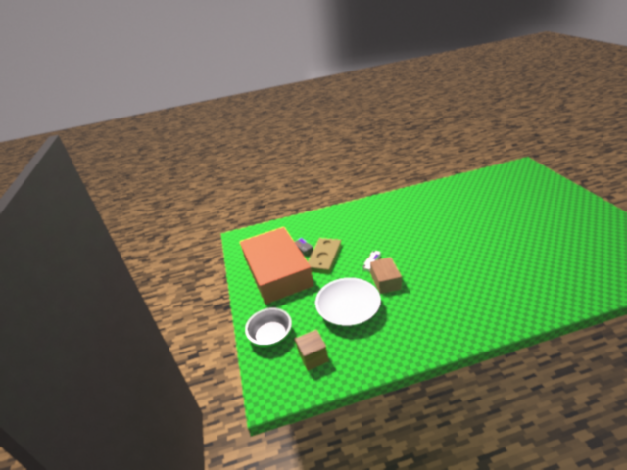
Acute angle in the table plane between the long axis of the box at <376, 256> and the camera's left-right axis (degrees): 60
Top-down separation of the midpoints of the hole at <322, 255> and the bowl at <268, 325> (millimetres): 241
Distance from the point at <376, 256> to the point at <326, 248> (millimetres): 123
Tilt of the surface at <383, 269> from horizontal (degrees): 0
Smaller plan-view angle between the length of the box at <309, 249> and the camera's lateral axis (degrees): 54
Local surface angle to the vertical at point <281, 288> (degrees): 0
